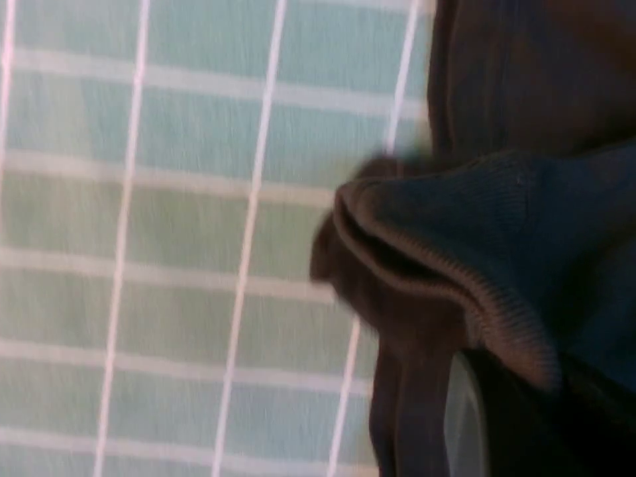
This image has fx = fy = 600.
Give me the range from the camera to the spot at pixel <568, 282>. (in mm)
about 226 mm
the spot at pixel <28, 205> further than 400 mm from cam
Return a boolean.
false
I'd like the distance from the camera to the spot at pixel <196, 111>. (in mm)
about 217 mm
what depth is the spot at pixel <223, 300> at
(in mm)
about 230 mm
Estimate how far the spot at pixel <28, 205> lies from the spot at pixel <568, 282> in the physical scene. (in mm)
about 201 mm
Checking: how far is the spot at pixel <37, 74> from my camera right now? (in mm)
about 210 mm
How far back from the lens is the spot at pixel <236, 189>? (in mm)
about 223 mm
